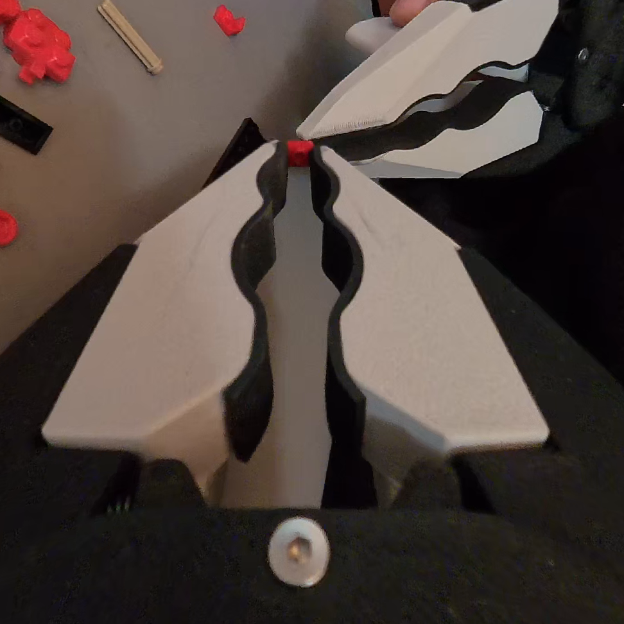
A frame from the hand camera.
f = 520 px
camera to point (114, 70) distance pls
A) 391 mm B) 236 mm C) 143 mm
C) 143 mm
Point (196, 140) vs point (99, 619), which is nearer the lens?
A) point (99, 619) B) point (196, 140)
A) point (99, 619)
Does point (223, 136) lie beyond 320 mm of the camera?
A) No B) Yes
A) No
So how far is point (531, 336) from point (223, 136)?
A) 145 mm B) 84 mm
A) 145 mm
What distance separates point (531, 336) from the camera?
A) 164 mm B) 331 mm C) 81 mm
C) 81 mm
